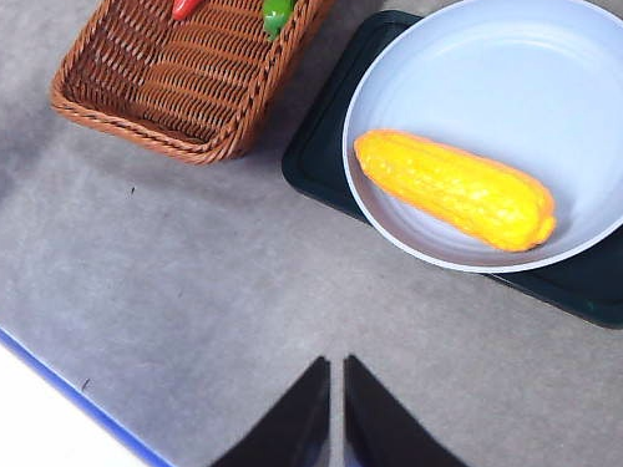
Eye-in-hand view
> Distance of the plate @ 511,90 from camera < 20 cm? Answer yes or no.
No
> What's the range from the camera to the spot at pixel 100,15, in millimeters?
Roughly 464 mm
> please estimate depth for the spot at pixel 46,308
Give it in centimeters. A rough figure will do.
Roughly 46 cm
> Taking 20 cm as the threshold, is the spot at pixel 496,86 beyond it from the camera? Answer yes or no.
Yes
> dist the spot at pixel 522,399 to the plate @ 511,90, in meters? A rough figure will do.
Roughly 0.20 m
